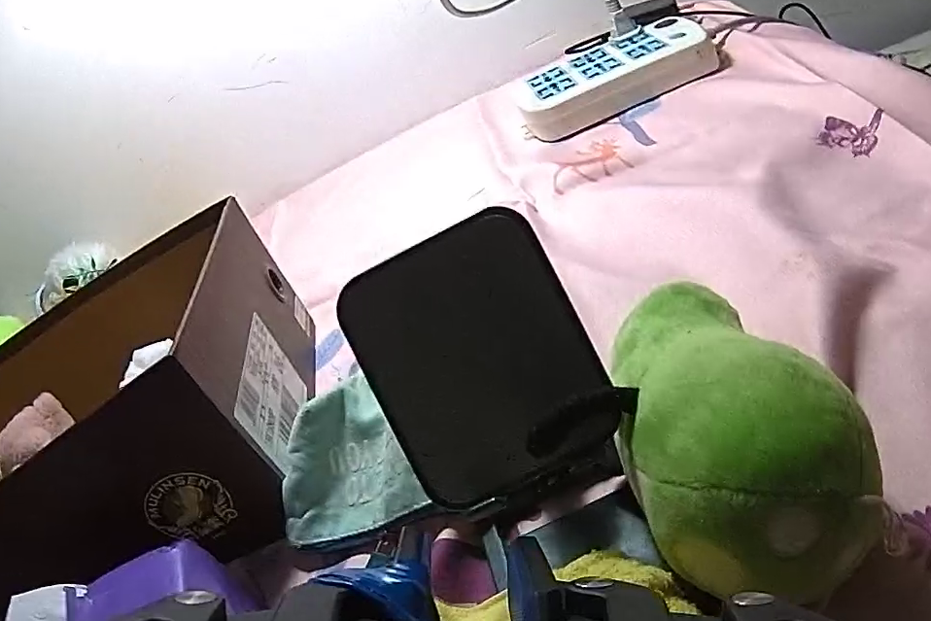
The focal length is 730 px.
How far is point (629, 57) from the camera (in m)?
0.549
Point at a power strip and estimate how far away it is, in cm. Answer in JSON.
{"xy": [626, 75], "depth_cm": 53.2}
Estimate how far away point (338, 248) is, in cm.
58.2
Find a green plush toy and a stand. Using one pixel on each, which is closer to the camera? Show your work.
Green plush toy: pixel (752, 449), depth: about 17.7 cm
Stand: pixel (480, 362), depth: about 23.3 cm
Depths: 17.7 < 23.3
Closer: green plush toy
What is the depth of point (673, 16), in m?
0.610
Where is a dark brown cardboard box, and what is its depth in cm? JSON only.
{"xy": [111, 498], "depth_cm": 30.7}
